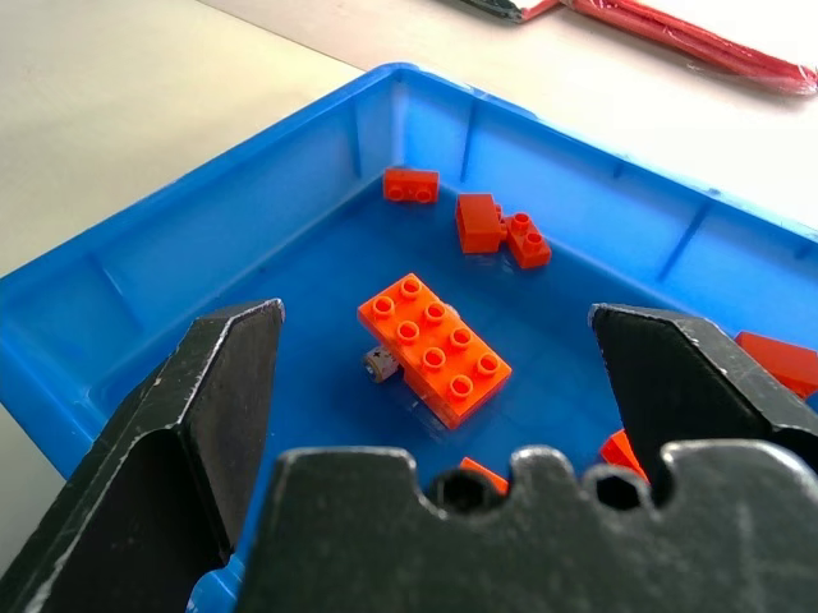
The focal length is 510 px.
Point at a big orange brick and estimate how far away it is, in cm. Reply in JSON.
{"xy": [433, 349], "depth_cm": 19.4}
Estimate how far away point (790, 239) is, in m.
0.201
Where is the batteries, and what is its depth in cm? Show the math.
Position in the image: (380, 364)
Edges: (371, 351), (389, 376)
Apparent size = √((389 − 371)² + (376 − 351)²) = 31 px
Physical size ≈ 1.3 cm
Distance = focal length × physical size ÷ apparent size = 510 × 1.3 ÷ 31 = 21.4 cm
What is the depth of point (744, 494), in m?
0.050
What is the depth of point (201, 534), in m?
0.066
